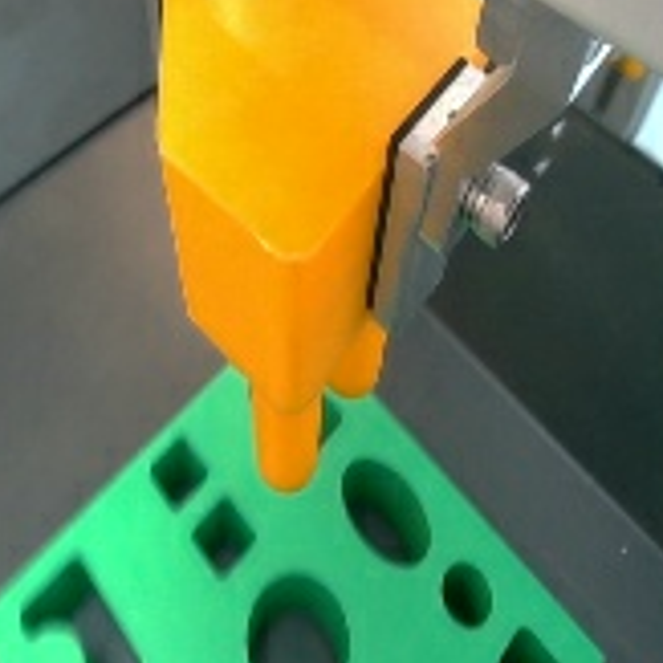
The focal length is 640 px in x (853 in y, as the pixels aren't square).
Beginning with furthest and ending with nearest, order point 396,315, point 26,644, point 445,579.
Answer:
1. point 445,579
2. point 26,644
3. point 396,315

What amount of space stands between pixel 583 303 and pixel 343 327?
0.992 ft

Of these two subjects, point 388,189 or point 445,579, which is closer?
point 388,189

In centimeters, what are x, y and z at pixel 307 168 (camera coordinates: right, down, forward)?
(-0.4, -2.1, 11.1)

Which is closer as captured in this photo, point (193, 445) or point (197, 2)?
point (197, 2)

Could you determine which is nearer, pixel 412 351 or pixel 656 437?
pixel 656 437

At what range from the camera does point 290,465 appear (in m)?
0.179

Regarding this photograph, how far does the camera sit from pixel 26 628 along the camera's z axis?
1.048 ft

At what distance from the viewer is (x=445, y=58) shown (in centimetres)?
12.4

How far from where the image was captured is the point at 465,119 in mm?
107

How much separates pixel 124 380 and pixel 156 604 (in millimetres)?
149

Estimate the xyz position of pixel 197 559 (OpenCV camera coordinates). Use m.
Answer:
(-0.073, 0.093, 0.339)

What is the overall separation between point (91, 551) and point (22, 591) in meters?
0.038

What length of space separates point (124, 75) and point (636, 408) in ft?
1.504

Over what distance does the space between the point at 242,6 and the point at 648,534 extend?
1.309ft

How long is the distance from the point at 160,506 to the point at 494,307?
0.244 m

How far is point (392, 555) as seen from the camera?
40.1 cm

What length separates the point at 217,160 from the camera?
0.363 feet

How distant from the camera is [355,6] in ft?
0.428

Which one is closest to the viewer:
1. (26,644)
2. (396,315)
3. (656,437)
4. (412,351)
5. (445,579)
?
(396,315)

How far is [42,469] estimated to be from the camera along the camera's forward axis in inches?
15.81

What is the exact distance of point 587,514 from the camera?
16.97 inches

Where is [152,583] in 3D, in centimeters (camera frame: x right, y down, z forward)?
(-9.6, 10.1, 33.1)
